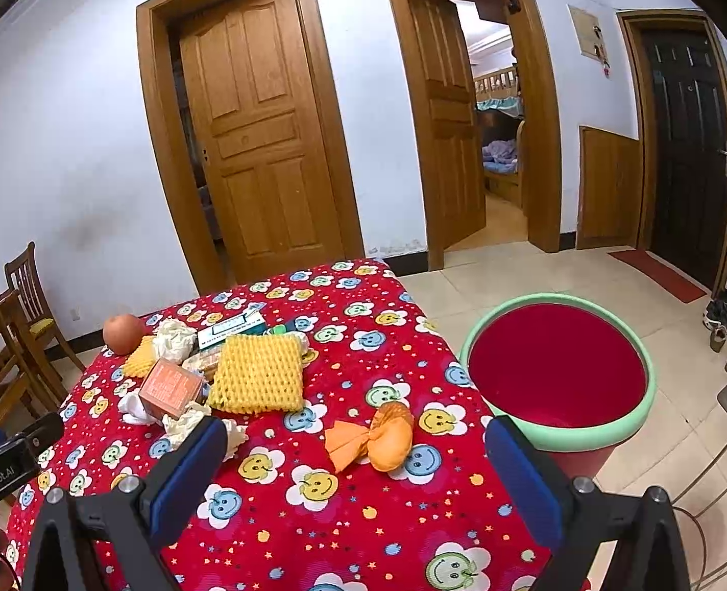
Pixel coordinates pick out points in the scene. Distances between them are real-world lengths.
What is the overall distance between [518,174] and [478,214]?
1.138 m

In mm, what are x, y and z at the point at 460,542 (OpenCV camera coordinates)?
(59, 143, 136)

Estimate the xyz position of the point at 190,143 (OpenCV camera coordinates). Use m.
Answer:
(-1.103, -1.025, 1.641)

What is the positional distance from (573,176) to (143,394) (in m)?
2.290

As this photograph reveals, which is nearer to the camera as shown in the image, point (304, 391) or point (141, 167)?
point (304, 391)

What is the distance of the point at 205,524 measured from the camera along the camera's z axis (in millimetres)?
157

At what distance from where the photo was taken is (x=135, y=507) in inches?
1.89

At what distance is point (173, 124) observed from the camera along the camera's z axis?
1293 millimetres

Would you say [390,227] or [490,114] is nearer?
[390,227]

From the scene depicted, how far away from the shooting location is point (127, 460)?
0.209 metres

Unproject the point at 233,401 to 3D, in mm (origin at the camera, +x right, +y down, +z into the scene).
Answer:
(-111, 88, 239)

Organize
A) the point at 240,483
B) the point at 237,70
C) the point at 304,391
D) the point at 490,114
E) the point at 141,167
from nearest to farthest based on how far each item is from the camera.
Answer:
the point at 240,483, the point at 304,391, the point at 141,167, the point at 237,70, the point at 490,114

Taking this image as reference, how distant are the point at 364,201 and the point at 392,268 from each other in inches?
16.41

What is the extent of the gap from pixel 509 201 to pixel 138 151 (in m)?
3.355

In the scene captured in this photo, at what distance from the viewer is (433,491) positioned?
0.171m

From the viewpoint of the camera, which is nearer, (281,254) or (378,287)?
(378,287)

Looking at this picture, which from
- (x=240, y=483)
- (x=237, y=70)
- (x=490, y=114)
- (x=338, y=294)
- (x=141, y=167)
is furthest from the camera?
(x=490, y=114)

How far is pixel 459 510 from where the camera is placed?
0.509 feet

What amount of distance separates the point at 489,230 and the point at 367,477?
96.20 inches

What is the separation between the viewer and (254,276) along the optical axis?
78.70 inches

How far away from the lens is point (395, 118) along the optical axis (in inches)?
54.71

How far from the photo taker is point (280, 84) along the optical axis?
4.680 ft

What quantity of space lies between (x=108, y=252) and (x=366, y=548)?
2049 mm
